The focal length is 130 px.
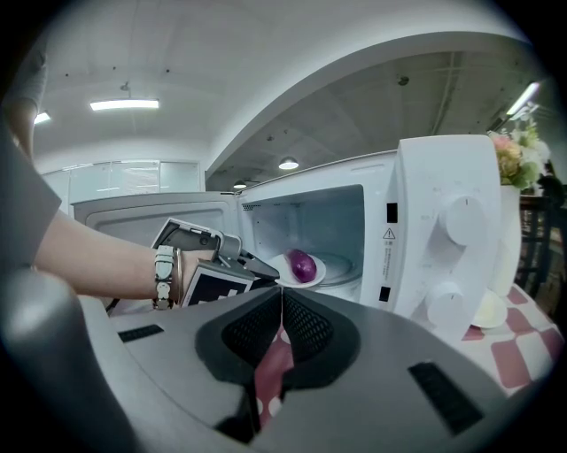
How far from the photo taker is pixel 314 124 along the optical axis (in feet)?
8.885

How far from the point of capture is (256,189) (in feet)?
0.947

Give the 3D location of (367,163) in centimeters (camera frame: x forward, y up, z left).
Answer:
(13.7, 7.3, -9.9)

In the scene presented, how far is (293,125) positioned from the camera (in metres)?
2.764

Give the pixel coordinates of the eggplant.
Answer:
(303, 264)

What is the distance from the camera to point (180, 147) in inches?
95.08

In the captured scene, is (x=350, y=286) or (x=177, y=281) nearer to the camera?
(x=177, y=281)

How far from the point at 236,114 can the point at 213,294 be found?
2.548 metres

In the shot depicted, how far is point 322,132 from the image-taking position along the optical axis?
2.974 m

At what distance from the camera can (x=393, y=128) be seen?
2.342 metres

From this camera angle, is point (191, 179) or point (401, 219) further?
point (191, 179)

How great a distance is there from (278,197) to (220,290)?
20.0 centimetres

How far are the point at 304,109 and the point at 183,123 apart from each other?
110.42 inches

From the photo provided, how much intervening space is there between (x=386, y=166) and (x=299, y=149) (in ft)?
14.245

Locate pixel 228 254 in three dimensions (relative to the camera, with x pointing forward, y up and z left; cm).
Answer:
(14.7, -3.5, 6.5)

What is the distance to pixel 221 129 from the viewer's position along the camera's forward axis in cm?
218.0

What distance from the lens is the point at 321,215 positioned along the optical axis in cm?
46.1

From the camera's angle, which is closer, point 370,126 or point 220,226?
point 220,226
